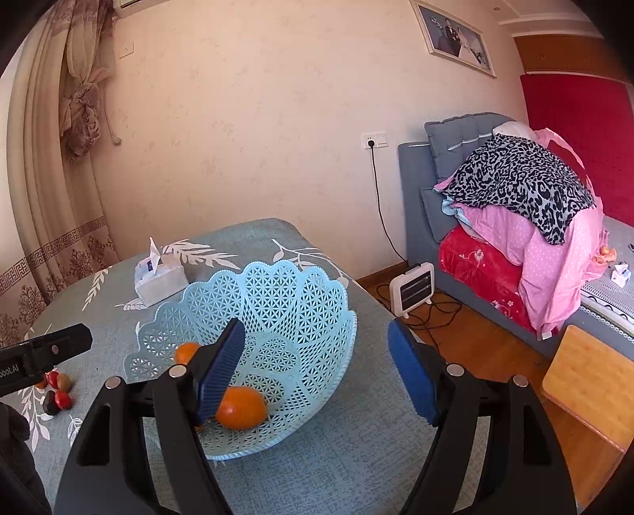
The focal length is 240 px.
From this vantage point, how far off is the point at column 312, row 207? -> 128.5 cm
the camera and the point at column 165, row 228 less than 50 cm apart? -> no
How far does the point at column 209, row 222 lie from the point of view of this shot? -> 112.1 cm
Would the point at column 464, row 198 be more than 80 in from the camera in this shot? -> no
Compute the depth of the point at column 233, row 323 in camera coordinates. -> 10.6 cm
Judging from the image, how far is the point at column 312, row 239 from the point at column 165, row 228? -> 78.9 cm
